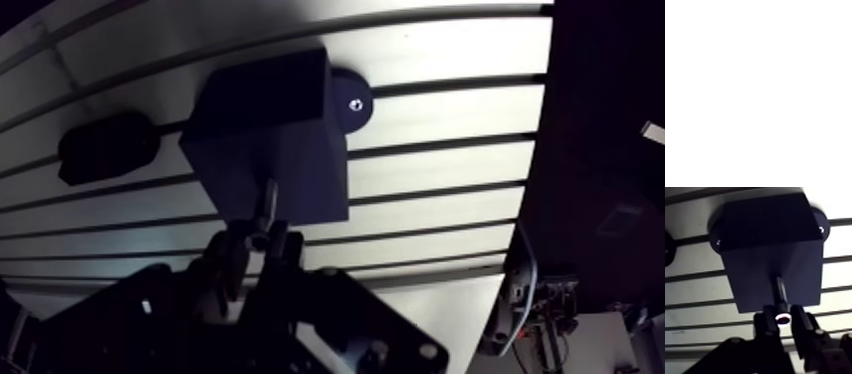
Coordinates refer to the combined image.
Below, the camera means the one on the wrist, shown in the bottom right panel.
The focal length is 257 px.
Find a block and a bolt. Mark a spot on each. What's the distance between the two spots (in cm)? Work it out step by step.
Block: at (766, 235), depth: about 18.0 cm
Bolt: at (781, 290), depth: about 18.5 cm
Difference in the image plane: about 4.1 cm
Depth difference = 18.5 - 18.0 = 0.5 cm
Straight-line distance = sqrt(difference in the image plane^2 + depth difference^2) = sqrt(4.1^2 + 0.5^2) = 4.1 cm
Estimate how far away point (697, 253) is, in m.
0.274
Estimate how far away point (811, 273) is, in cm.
19.4
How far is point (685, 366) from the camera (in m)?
0.447
